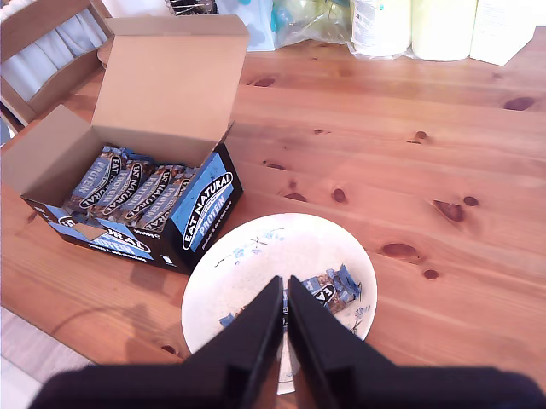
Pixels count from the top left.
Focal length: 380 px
Q: Which is farther from the spot the photo was taken from, pixel (201, 275) or pixel (113, 96)?
A: pixel (113, 96)
Q: How far off is pixel (313, 355) from whoever took this picture in metres? Just the number.
A: 0.083
Q: depth check: pixel (414, 224) vs pixel (189, 31), which is farther
A: pixel (189, 31)
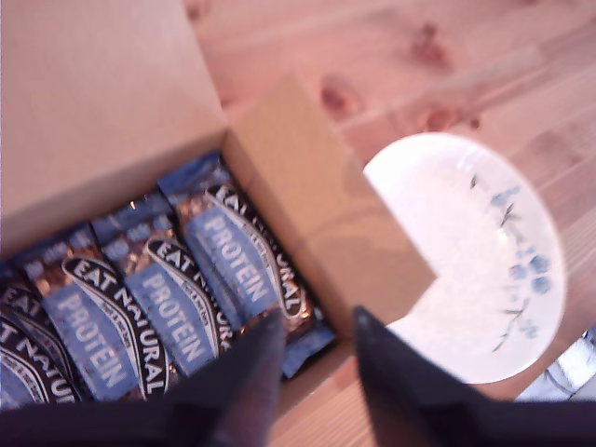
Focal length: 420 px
Q: Which is farther from the spot the photo was taken from, pixel (40, 33) or pixel (226, 53)?
A: pixel (226, 53)
Q: How far off is pixel (37, 49) from whoever took this picture in metres? Just the number.
A: 0.178
Q: depth check: pixel (553, 183) vs pixel (155, 39), which is farther
A: pixel (553, 183)
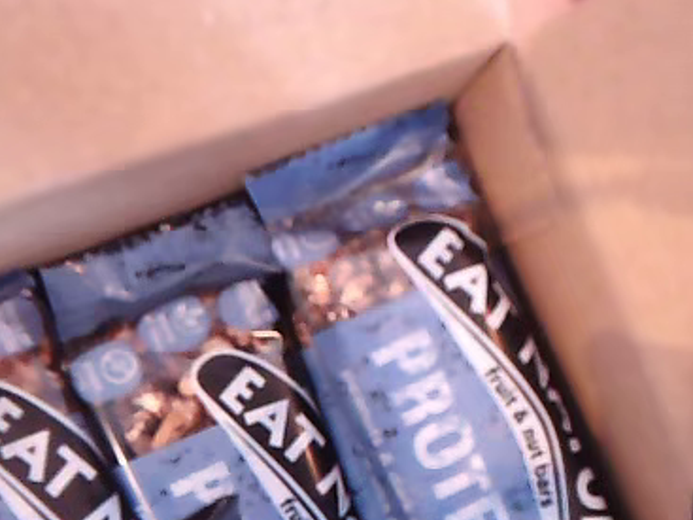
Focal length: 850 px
Q: How far off is pixel (261, 339) from whoever took this picture in metres? Just the number.
A: 0.171
